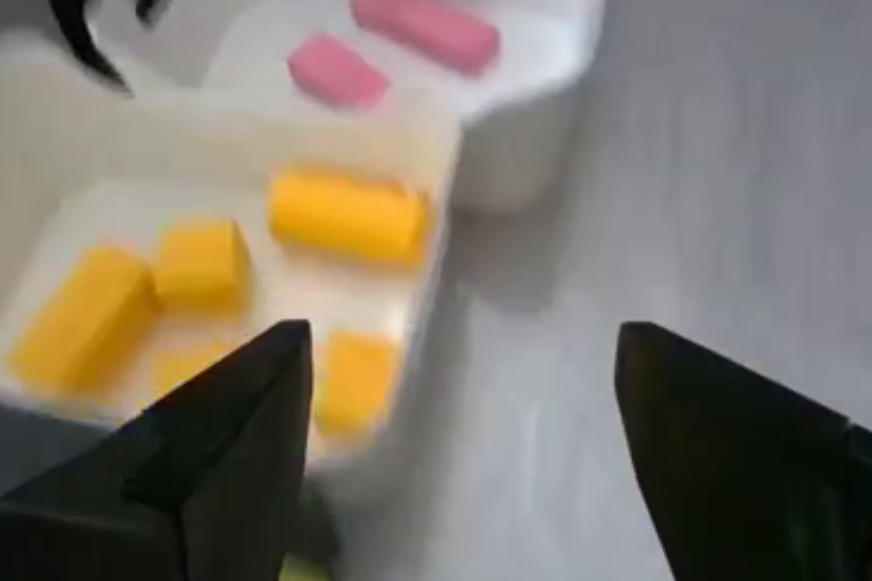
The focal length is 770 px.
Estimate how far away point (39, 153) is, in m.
0.331
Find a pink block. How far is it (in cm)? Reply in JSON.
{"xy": [399, 8], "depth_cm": 38.4}
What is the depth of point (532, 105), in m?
0.272
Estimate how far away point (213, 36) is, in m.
0.393
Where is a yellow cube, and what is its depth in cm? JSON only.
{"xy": [203, 270], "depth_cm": 29.1}
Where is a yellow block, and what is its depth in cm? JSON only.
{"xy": [75, 348], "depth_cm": 27.7}
